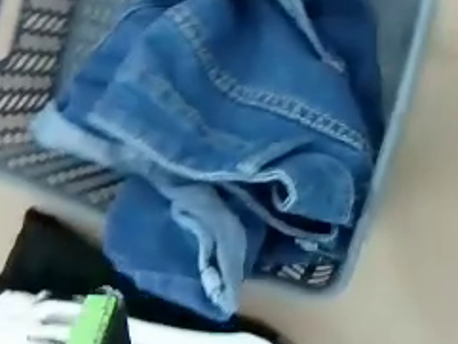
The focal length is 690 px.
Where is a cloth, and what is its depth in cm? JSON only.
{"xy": [230, 92], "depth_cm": 42.8}
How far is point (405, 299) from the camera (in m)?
0.495
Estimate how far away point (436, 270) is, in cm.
49.0
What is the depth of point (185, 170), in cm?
37.2
